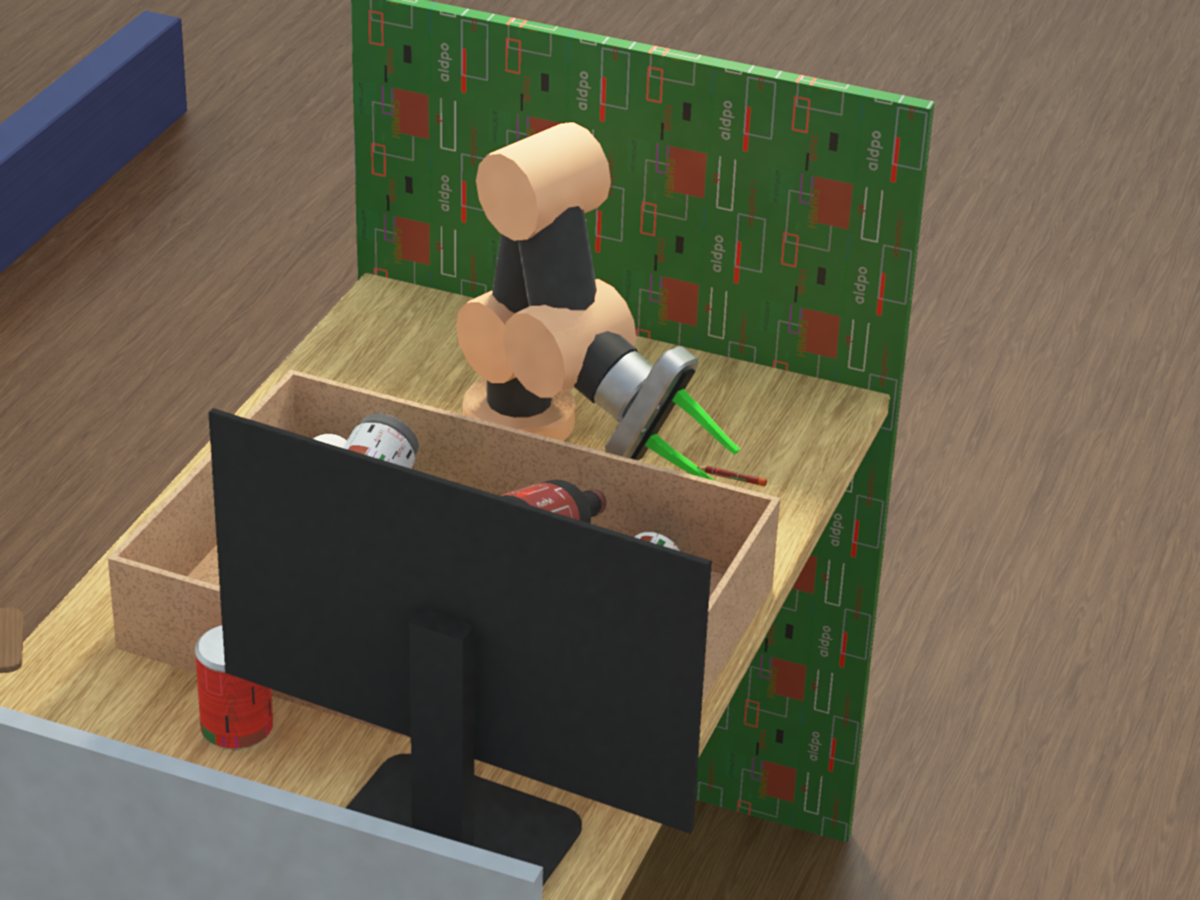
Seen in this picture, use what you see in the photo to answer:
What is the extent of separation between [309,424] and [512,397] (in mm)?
241

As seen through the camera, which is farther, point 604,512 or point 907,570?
point 907,570

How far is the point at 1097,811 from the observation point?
12.329ft

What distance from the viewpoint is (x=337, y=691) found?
2547 mm

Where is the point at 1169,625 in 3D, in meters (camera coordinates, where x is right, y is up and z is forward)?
(0.886, -0.273, 4.117)

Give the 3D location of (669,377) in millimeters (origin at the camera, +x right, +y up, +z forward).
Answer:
(76, 80, 2910)

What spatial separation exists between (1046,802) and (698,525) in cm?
107.8

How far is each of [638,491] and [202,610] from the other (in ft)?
1.68

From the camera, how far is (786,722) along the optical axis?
3.61 m

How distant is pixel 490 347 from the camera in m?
3.08

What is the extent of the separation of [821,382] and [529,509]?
1.03 meters

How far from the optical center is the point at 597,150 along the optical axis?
2.96 meters

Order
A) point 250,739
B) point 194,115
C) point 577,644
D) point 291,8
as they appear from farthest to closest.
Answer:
point 291,8
point 194,115
point 250,739
point 577,644

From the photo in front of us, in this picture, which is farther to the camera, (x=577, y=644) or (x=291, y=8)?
(x=291, y=8)

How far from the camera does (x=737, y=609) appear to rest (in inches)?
110.86

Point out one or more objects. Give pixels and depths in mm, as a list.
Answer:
- monitor [462,638]: 2401 mm

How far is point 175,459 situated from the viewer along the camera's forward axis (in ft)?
14.45

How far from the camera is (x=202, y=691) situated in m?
2.66
